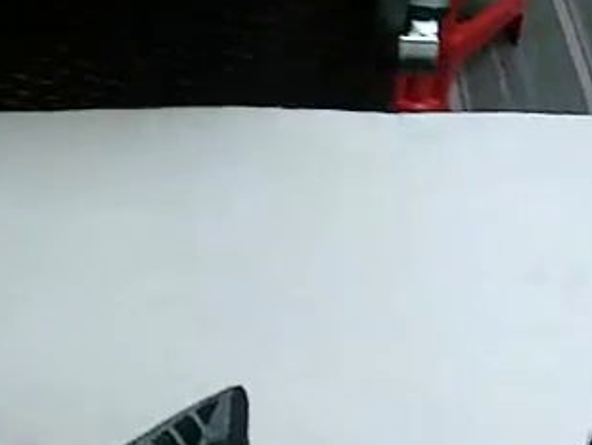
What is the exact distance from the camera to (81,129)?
0.424 metres

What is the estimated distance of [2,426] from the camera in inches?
13.20

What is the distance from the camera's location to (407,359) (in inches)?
13.84

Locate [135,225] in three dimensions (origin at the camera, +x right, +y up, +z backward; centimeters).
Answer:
(-7.3, -0.1, -39.2)

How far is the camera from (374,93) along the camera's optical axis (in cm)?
62.1

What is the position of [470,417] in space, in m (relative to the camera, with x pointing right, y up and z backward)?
(0.069, -0.077, -0.337)

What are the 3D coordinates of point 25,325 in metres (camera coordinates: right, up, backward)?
(-0.114, -0.043, -0.363)

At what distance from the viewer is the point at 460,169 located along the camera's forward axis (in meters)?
0.410

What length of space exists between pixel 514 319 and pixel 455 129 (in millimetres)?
107

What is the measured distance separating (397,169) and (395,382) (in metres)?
0.110

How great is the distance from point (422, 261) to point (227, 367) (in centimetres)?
9.8

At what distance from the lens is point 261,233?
0.389 m

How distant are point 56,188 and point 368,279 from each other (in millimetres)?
151

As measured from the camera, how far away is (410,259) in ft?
1.247

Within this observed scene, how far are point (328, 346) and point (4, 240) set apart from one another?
6.05 inches

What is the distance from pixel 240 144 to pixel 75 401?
0.480ft

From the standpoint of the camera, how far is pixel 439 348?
1.163ft

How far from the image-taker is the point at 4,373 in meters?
0.350
